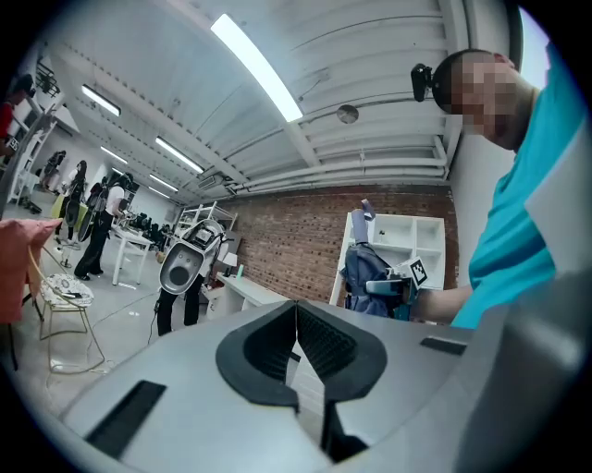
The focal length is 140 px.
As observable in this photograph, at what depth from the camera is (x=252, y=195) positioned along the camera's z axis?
307.5 centimetres

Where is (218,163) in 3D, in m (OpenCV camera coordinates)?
(-1.585, -1.489, 2.542)

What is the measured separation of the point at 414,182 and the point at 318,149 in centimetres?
140.0

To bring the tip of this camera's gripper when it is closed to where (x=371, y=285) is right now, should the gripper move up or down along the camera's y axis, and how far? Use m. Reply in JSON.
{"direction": "down", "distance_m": 0.046}

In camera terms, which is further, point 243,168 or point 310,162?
point 243,168

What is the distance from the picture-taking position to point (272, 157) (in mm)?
2254

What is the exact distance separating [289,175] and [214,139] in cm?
157.1

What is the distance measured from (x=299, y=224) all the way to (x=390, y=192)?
1.372 m

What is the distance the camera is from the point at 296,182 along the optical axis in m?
2.154

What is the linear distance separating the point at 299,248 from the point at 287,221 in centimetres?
53.7

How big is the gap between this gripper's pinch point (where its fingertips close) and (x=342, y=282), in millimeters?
1603

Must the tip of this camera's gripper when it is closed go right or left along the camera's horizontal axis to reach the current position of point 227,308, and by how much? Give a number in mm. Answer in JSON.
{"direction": "left", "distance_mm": 945}

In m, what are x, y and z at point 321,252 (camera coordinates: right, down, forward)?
(0.351, 0.246, 1.805)

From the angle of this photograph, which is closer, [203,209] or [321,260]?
[321,260]

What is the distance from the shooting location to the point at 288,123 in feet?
4.548

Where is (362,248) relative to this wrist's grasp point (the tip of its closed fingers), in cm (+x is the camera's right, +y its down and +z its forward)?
(14.1, -2.0, 18.0)

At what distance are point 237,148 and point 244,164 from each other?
17.95 inches

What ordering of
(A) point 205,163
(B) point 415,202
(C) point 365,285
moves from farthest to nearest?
(A) point 205,163 → (B) point 415,202 → (C) point 365,285

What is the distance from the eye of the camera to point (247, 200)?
3122 mm

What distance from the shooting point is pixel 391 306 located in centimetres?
25.4

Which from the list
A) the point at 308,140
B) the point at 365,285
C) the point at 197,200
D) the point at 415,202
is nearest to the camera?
the point at 365,285

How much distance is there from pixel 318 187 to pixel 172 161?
390.5 cm

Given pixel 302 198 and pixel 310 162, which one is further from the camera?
pixel 302 198

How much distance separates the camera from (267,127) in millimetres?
1665

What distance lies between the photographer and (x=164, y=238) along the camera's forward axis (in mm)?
4062

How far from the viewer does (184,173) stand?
3293 mm

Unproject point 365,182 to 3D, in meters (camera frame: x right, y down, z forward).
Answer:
(0.992, -0.721, 1.767)
